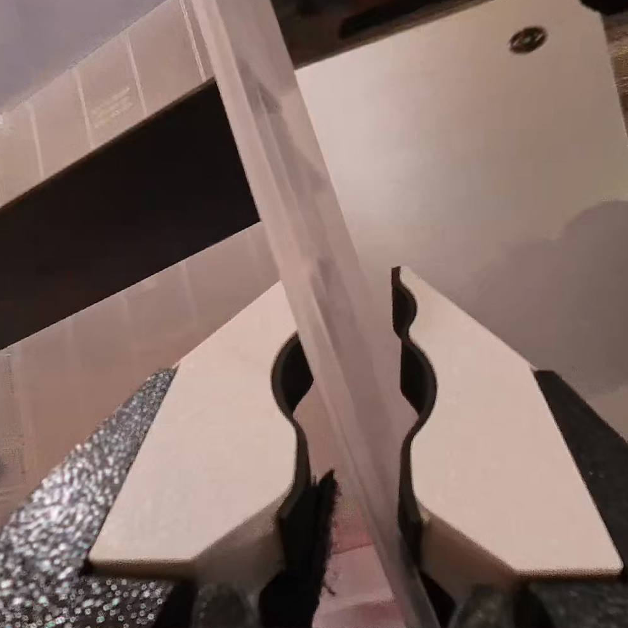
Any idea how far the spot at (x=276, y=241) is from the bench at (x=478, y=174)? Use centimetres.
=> 38.4
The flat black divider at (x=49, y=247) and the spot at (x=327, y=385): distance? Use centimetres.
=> 14.5
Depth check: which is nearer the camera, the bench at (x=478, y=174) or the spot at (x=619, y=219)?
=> spot at (x=619, y=219)
